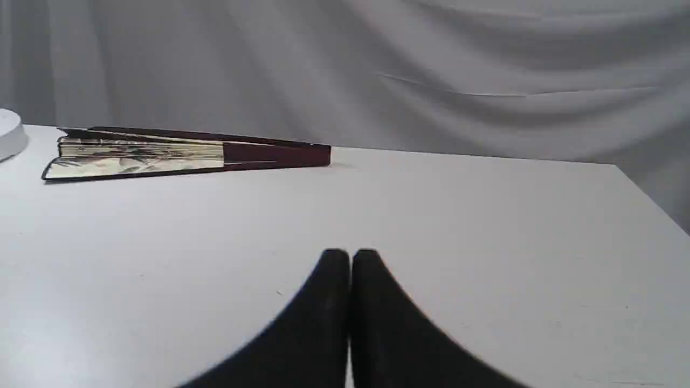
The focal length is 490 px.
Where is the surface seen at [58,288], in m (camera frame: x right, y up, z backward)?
(-0.238, -0.102, -0.402)

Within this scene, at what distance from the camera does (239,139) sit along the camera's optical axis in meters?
0.648

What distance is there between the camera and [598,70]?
45.02 inches

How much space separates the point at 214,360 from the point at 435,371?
1.078 feet

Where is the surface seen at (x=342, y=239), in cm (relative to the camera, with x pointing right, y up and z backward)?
(-0.5, -7.4, -48.0)

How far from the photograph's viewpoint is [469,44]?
1155mm

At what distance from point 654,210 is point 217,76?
102.8 cm

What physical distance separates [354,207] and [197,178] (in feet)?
0.623

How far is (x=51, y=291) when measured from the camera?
0.399 meters

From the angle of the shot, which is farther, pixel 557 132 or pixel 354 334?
pixel 557 132

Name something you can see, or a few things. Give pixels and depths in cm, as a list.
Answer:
- fan (178,153): 62.5 cm

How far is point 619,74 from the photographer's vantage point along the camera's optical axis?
114.2cm

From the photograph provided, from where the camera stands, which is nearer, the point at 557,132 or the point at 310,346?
the point at 310,346

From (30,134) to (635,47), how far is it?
1.191 m

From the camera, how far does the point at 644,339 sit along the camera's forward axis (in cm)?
39.2

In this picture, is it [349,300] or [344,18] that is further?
[344,18]

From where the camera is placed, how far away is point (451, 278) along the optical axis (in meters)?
0.445

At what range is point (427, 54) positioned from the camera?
117.9cm
